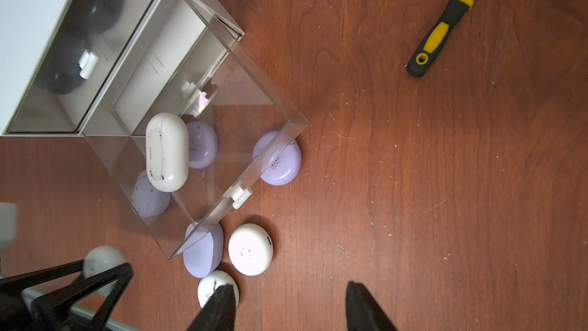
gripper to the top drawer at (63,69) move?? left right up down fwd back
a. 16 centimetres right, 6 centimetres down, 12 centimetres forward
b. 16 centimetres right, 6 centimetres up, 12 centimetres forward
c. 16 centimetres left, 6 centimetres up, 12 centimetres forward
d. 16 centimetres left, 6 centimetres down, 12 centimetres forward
c
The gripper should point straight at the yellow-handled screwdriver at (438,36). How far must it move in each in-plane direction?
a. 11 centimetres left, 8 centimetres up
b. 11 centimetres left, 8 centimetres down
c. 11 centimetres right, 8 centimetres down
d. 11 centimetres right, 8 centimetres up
d
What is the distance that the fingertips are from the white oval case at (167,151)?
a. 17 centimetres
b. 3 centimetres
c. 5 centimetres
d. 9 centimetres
a
